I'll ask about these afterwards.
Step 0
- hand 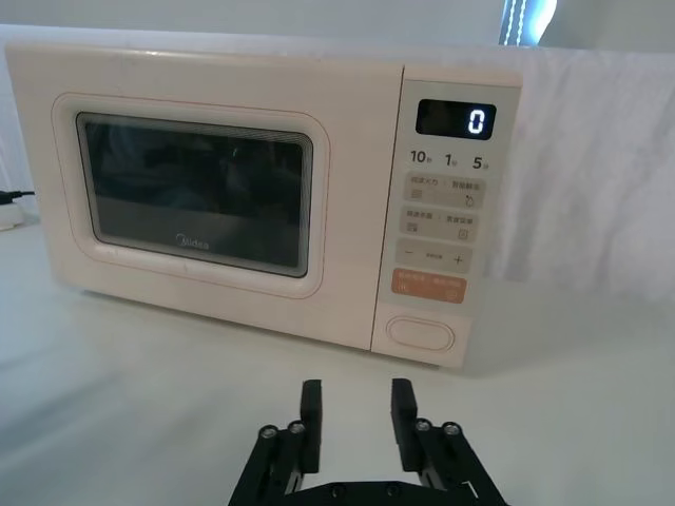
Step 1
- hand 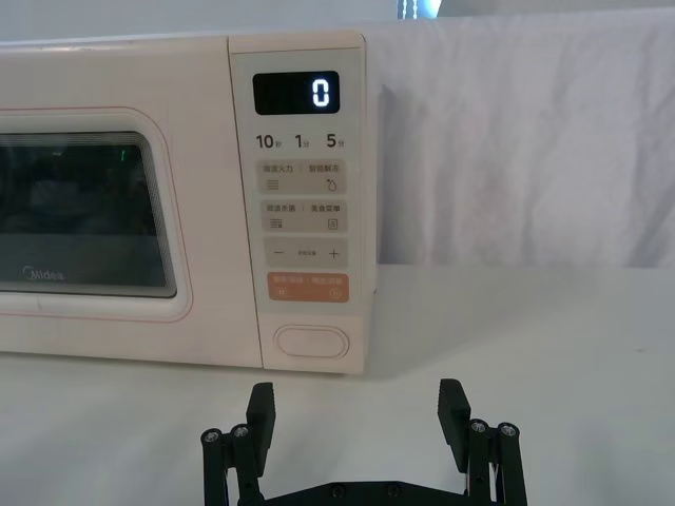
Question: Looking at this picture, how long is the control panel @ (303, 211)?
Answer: 218 millimetres

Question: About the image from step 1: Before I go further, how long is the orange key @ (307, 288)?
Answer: 58 millimetres

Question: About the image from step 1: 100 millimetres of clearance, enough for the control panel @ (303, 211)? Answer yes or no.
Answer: Yes

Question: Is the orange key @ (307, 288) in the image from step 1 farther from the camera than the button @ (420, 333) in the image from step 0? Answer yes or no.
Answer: No

